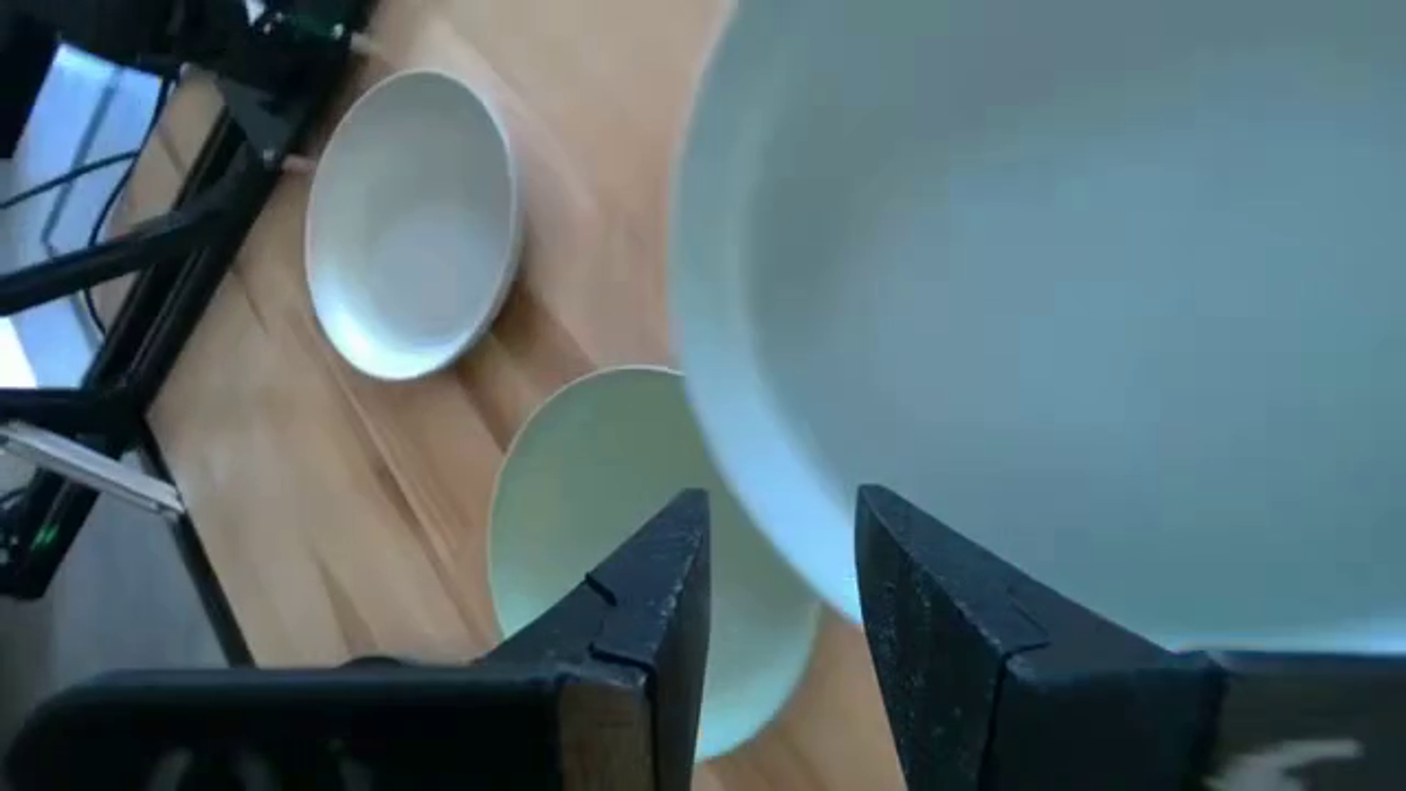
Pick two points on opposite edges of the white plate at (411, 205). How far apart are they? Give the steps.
Real size ~ 19.2 cm
Edge pixels: (413, 73), (413, 376)
Apparent size = 376 - 73 = 303 px
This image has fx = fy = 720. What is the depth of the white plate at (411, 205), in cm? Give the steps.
Distance from the camera = focal length * real size / apparent size = 720 * 19.2 / 303 = 45.6 cm
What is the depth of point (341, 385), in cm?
51.7
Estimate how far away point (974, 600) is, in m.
0.070
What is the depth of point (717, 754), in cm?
33.8
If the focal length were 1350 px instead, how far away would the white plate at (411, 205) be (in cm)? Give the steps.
Distance from the camera = focal length * real size / apparent size = 1350 * 19.2 / 303 = 85.5 cm
